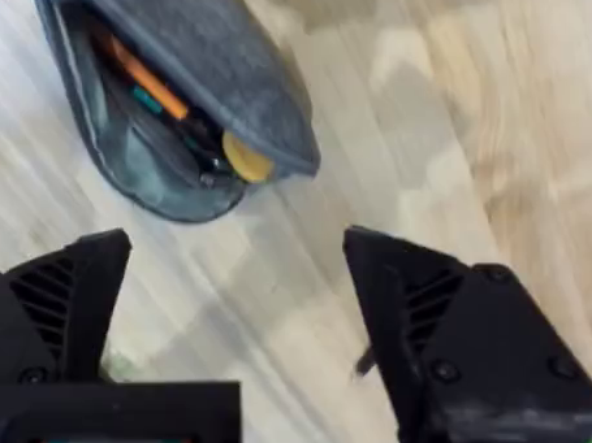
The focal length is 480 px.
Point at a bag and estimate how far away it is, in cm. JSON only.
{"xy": [142, 91], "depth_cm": 30.8}
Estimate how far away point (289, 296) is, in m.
0.418
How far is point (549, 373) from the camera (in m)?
0.107
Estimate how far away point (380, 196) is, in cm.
36.6
